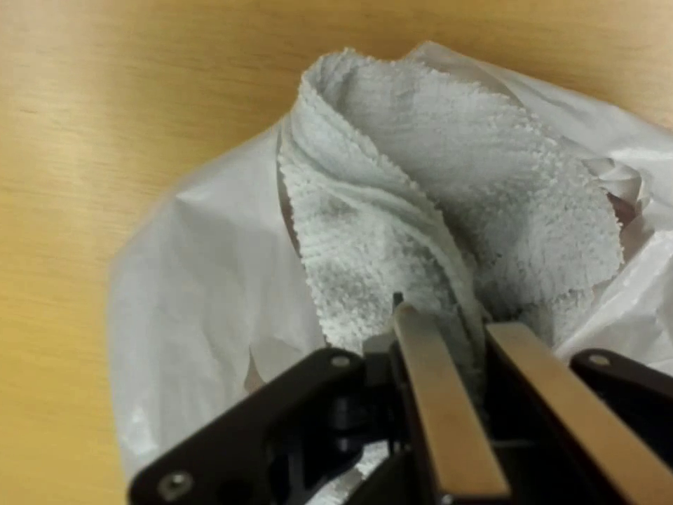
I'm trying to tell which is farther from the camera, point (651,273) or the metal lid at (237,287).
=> I don't see a metal lid.
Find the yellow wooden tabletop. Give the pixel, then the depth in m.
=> (43,134), 0.270 metres
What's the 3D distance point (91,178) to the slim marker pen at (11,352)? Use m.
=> I can't see the slim marker pen here.
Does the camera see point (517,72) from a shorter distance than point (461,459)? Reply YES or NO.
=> NO
